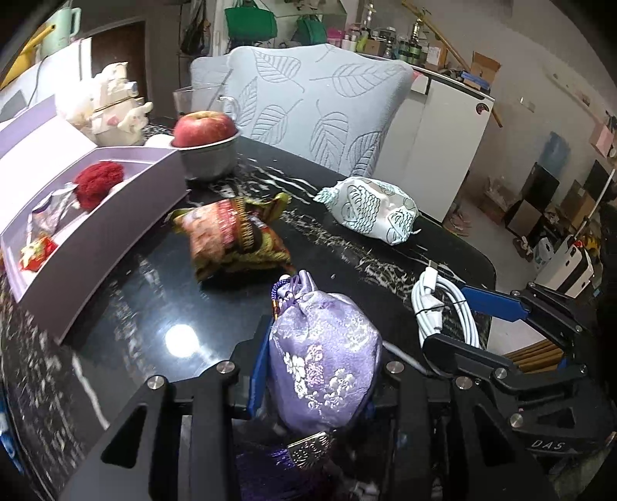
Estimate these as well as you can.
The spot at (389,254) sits 0.210m from the camera.
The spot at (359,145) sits 0.391m from the camera.
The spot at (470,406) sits 0.051m from the camera.
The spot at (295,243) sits 0.207m from the camera.
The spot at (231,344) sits 0.140m from the camera.
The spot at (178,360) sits 0.126m from the camera.
